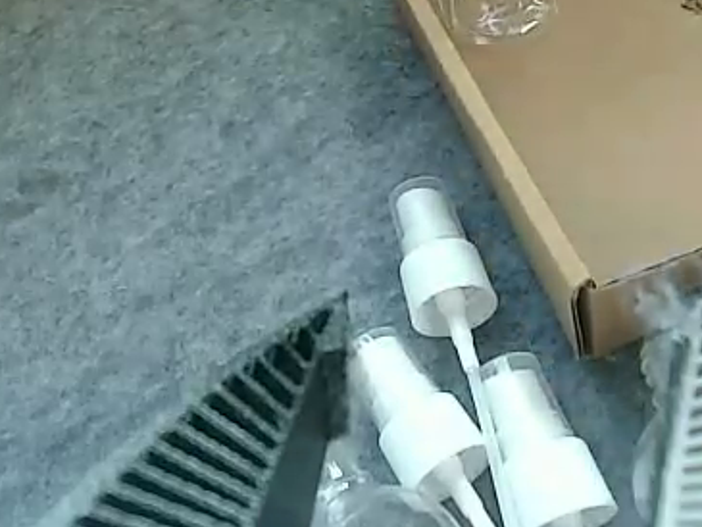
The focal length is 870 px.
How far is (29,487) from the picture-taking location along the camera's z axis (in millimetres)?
249

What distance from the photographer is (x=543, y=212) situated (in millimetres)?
196

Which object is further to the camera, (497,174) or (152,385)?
(152,385)

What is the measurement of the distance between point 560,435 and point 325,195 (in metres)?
0.10

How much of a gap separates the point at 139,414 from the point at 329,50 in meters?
0.13

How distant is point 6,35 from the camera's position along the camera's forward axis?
13.50 inches

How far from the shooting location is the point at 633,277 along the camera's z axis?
0.19m

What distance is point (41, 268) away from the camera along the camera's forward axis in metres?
0.28

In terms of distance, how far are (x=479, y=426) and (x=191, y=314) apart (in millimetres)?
92

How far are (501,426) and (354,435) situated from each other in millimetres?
42

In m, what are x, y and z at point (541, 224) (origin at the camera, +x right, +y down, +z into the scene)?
(0.043, -0.009, 0.195)

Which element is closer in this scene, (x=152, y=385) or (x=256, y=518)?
(x=256, y=518)

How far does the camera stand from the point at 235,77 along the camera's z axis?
0.30 metres

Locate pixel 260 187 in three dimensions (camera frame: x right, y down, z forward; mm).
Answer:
(-29, -24, 275)

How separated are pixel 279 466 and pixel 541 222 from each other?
0.11 meters

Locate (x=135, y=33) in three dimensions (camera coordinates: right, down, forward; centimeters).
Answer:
(-8.1, -8.7, 32.4)

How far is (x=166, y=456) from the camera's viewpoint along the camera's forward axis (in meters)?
0.10

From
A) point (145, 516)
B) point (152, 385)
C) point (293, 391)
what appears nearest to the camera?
point (145, 516)

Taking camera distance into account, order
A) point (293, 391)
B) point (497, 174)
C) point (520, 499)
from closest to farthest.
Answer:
point (293, 391) → point (520, 499) → point (497, 174)

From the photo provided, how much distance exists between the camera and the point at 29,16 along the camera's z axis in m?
0.34

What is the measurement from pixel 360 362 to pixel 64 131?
0.500ft

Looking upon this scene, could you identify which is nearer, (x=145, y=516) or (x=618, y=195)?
(x=145, y=516)

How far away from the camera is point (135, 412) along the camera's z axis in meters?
0.25
